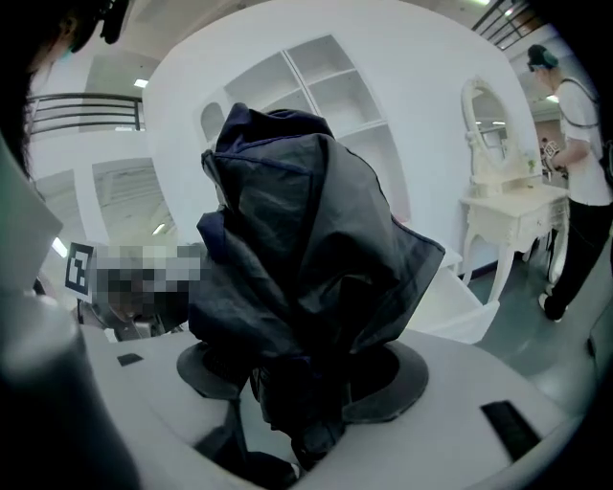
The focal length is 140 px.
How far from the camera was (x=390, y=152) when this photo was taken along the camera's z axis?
0.614 metres

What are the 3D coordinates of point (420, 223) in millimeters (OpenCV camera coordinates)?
(600, -114, 641)

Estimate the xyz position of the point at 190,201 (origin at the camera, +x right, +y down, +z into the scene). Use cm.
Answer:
(-111.6, -42.1, 114.6)

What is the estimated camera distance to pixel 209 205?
1.118 meters

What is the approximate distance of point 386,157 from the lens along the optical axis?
2.241 feet

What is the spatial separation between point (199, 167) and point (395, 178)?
1466 millimetres

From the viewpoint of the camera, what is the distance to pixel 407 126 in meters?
0.482

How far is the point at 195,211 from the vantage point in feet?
3.862

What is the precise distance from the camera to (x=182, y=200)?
3.818ft

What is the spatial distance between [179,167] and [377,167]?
1.691m

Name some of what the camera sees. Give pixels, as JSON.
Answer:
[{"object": "umbrella", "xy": [302, 278]}]

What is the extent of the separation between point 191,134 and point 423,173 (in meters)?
1.725

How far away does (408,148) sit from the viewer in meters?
0.522

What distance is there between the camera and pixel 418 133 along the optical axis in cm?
48.2

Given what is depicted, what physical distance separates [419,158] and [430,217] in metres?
0.305
